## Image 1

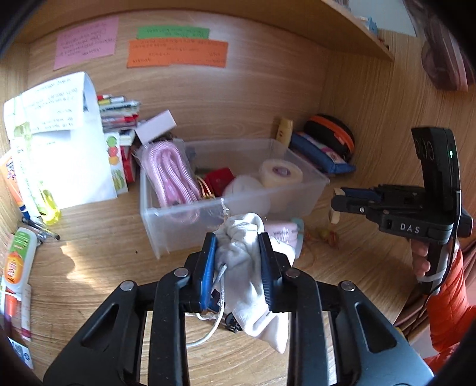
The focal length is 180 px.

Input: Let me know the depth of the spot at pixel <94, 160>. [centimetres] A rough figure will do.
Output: 22 cm.
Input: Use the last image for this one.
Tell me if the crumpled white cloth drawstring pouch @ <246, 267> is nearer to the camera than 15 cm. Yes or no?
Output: Yes.
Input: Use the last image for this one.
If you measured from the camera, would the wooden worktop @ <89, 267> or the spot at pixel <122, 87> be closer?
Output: The wooden worktop @ <89, 267>.
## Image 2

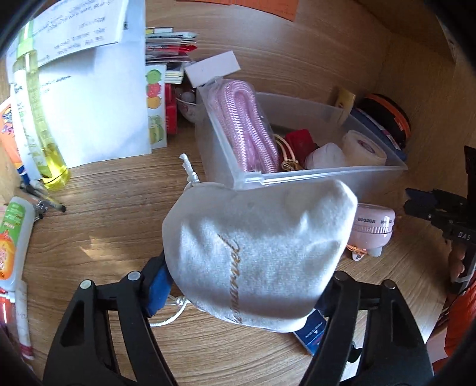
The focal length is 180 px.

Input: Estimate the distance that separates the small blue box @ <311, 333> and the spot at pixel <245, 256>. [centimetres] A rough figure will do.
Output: 9 cm.
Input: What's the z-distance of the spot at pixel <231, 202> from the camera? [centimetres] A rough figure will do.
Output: 8 cm.
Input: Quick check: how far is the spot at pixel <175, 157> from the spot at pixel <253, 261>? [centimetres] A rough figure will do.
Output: 18 cm.
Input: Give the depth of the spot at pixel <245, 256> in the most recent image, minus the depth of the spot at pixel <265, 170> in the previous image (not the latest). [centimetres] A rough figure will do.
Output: -20 cm.
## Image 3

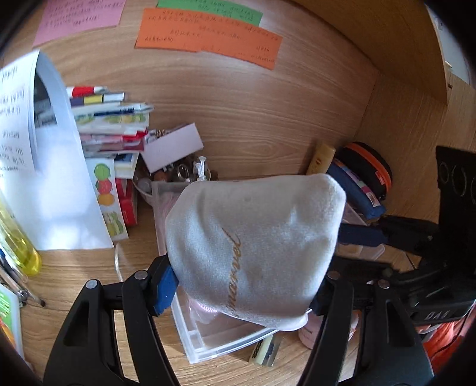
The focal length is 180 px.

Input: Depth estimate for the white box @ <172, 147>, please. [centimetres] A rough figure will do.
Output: 20 cm.
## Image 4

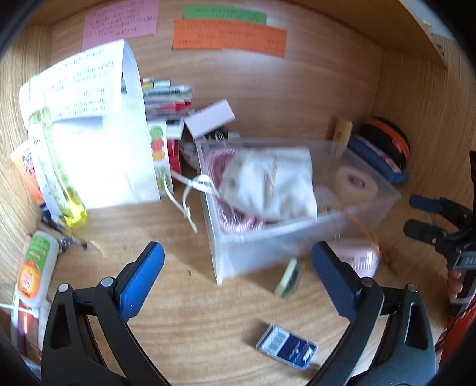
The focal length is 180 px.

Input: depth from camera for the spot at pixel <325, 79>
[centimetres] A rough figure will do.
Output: 32 cm.
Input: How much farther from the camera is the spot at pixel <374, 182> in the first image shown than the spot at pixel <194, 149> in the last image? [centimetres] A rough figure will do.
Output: 12 cm.
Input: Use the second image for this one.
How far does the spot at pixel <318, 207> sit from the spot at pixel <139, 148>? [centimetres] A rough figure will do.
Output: 22 cm.
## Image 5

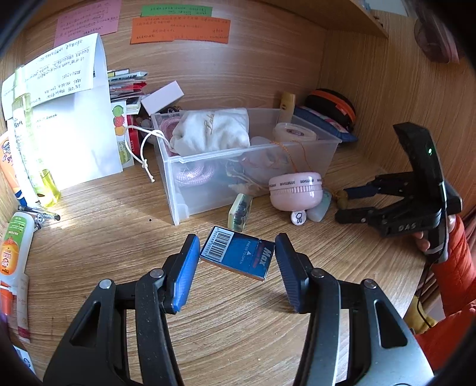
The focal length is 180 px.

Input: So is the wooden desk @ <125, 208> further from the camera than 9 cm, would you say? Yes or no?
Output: Yes.
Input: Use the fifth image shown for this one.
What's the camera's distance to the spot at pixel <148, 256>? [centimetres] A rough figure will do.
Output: 15 cm.
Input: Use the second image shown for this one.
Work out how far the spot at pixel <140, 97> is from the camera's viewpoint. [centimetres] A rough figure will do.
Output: 16 cm.
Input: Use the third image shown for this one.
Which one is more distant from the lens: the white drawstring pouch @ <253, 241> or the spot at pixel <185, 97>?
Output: The spot at pixel <185, 97>.
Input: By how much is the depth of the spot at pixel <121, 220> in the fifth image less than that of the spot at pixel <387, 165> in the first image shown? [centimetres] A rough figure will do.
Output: 15 cm.
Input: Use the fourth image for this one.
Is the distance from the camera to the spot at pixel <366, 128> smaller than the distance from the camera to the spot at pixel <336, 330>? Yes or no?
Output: No.
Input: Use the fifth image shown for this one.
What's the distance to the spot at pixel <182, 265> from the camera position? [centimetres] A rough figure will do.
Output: 8 cm.
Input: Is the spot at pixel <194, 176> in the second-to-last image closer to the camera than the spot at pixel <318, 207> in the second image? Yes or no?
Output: No.
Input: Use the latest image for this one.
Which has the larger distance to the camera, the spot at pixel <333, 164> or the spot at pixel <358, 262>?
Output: The spot at pixel <333, 164>.
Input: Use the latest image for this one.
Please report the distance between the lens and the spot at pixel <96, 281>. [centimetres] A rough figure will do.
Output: 12 cm.
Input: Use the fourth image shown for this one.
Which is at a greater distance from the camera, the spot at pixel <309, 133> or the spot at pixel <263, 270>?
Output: The spot at pixel <309, 133>.
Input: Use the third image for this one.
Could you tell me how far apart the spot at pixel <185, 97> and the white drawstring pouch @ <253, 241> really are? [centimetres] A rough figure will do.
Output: 23 cm.
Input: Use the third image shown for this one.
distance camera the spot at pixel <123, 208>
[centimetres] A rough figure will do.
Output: 18 cm.
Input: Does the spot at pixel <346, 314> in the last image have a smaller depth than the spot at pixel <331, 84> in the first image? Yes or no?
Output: Yes.
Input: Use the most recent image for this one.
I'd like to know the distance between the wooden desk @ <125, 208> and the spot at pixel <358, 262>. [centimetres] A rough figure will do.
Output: 28 cm.
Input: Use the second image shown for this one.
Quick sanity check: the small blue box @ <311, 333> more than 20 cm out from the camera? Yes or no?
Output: No.
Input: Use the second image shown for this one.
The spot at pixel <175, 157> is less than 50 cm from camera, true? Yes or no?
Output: Yes.
